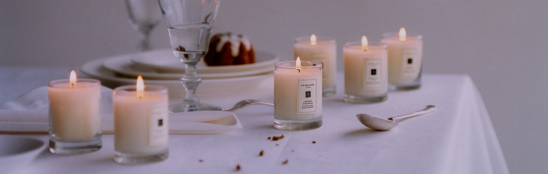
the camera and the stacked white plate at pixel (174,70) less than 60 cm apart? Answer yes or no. No
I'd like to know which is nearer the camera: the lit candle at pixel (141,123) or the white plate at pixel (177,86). The lit candle
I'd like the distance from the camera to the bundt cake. 99 cm
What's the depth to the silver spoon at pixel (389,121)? 67 cm
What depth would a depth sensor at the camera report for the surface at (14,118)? 66 cm
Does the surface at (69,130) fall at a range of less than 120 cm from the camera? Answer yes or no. Yes
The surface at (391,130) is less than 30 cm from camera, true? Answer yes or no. No
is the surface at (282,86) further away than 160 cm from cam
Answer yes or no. No
